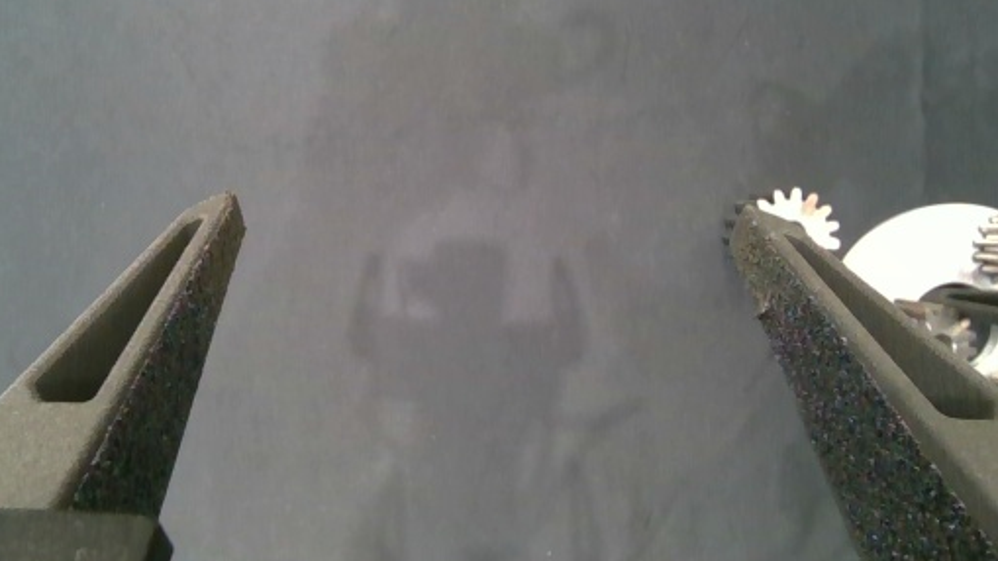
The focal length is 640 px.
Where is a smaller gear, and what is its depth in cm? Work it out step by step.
Location: (808, 210)
Endpoints: (774, 193), (835, 231)
Size in the image = √((835 - 774)² + (231 - 193)²) = 72 px
Real size ≈ 4.1 cm
Depth = focal length · real size / size in the image = 640 · 4.1 / 72 = 36.4 cm
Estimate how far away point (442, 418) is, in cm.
37.8
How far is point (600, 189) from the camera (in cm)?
37.4
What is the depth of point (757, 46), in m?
0.37
